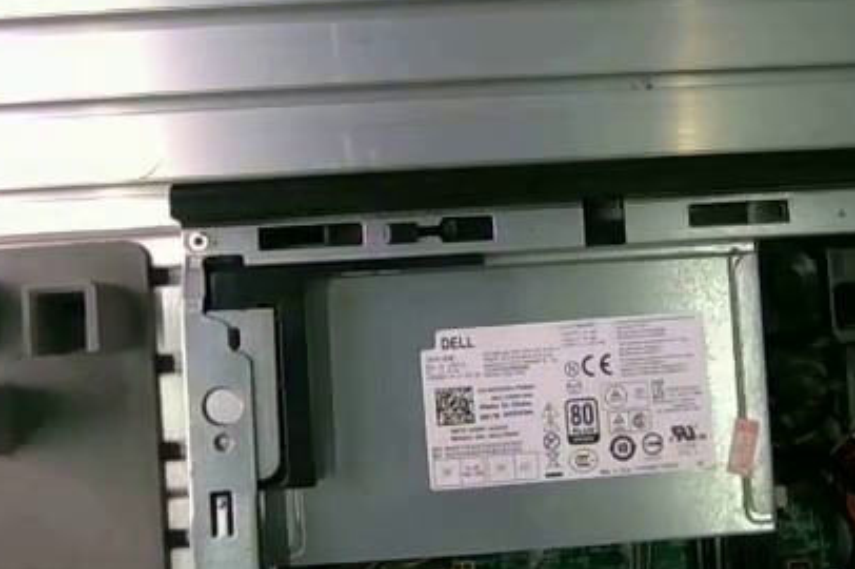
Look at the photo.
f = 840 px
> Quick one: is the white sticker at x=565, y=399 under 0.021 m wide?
no
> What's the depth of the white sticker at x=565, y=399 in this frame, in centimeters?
around 22.3 cm
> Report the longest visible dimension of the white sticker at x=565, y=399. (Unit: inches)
around 3.0 in
